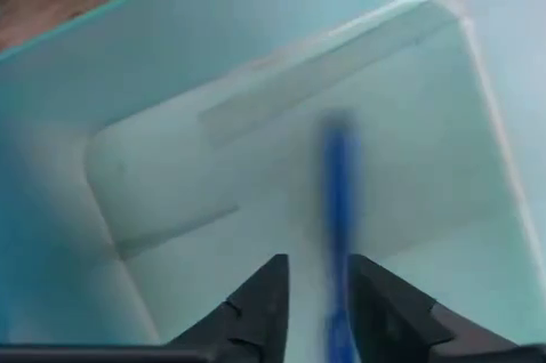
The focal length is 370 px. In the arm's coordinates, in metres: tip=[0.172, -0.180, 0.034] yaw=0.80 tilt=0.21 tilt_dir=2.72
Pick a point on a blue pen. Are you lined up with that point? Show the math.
Blue pen: at (339, 217)
Where the gripper would land: (323, 233)
Offset right in the picture ≈ 0.007 m
Offset up in the picture ≈ 0.007 m
Picture right, in the arm's axes = (cos(yaw), sin(yaw)) = (cos(0.80), sin(0.80)) = (0.697, 0.717)
Picture up, in the arm's axes = (-sin(yaw), cos(yaw)) = (-0.717, 0.697)
Move = offset right * picture right + offset up * picture up = 0.007 * (0.697, 0.717) + 0.007 * (-0.717, 0.697) = (0.000, 0.010) m
Target = tip + move = (0.172, -0.180) + (0.000, 0.010) = (0.172, -0.170) m
Distance to move = sqrt(0.000^2 + 0.010^2) = 0.010 m
Lined up (within 0.02 m)? 0.010 < 0.02, so yes
